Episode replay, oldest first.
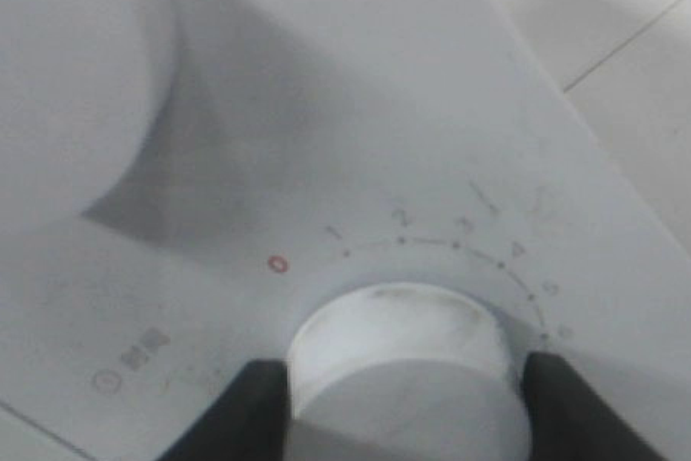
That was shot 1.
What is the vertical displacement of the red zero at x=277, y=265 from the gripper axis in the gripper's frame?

Up 0.028 m.

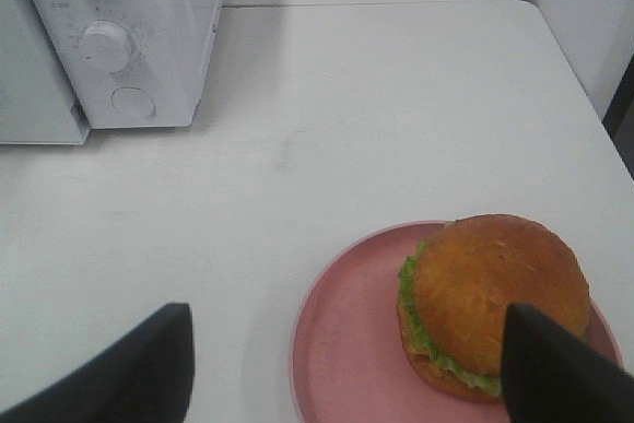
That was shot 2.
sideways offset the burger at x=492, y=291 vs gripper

Right 0.079 m.

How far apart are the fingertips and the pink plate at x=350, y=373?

0.257 m.

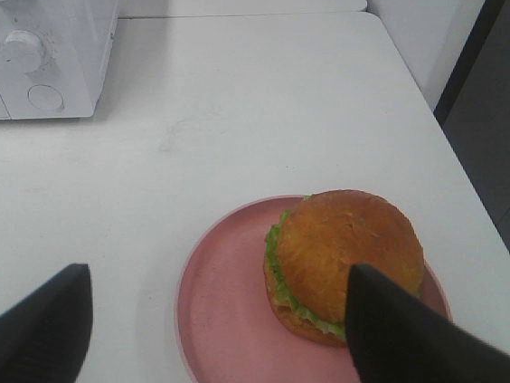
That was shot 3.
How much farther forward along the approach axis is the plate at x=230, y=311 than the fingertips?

0.204 m.

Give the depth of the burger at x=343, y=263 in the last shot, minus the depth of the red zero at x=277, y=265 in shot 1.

0.184 m.

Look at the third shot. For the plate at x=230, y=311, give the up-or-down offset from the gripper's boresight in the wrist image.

Down 0.161 m.

